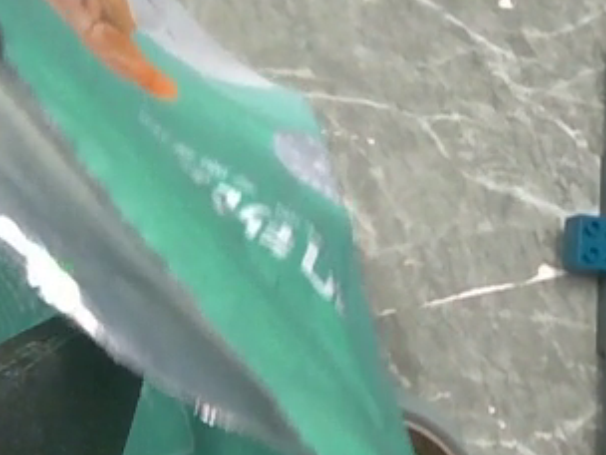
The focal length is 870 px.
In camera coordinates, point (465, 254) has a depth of 515 mm.
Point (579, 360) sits 520 mm from the camera.
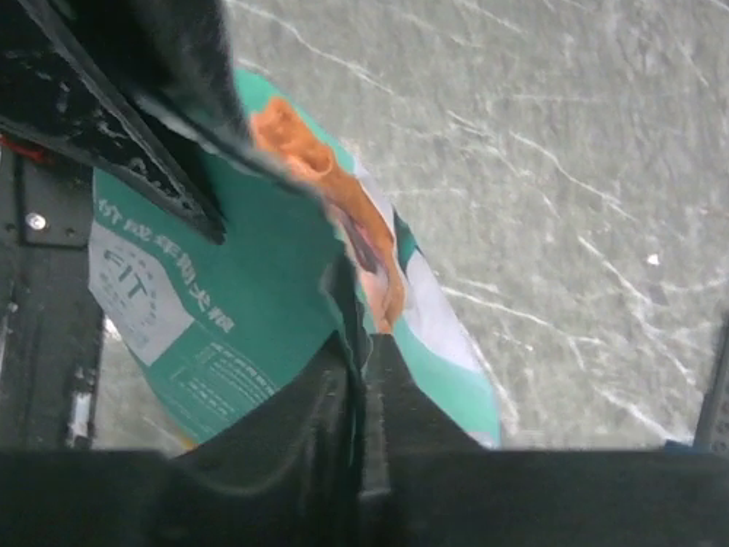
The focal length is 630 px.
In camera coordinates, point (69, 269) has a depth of 459 mm.
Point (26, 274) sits 453 mm from the camera.
